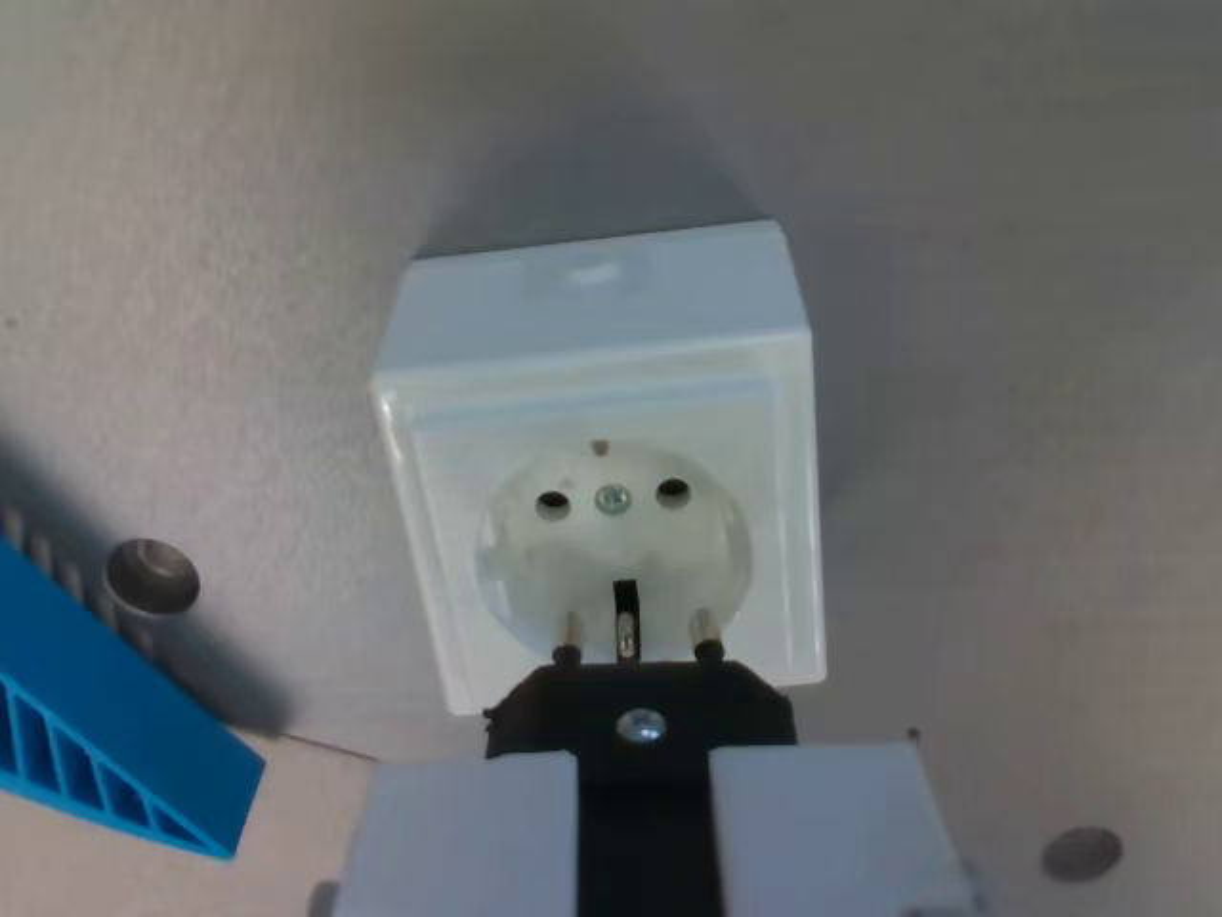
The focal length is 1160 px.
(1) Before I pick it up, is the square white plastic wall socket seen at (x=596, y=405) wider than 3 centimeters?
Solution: yes
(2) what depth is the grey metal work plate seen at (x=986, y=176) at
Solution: 18.5 centimeters
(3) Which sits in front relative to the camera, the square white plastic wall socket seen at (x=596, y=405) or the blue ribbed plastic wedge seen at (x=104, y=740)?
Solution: the square white plastic wall socket
